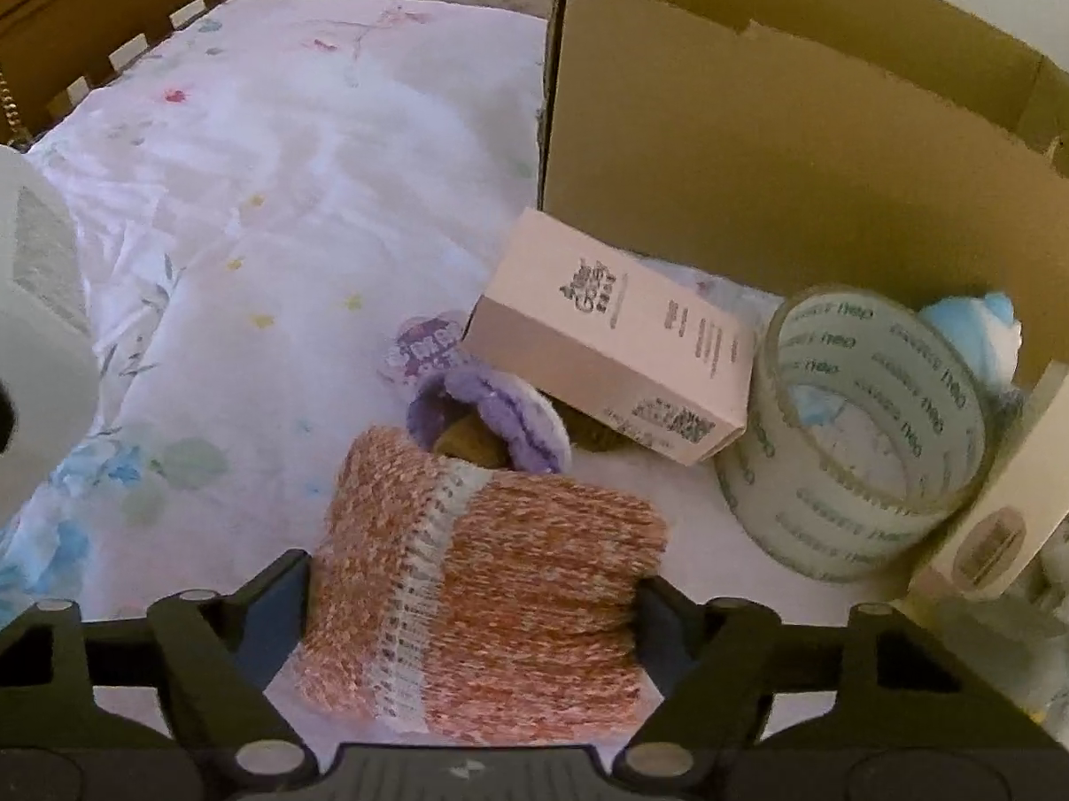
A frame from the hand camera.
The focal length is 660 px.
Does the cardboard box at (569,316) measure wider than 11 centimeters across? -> nope
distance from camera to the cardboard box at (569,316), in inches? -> Estimated at 6.6 inches.
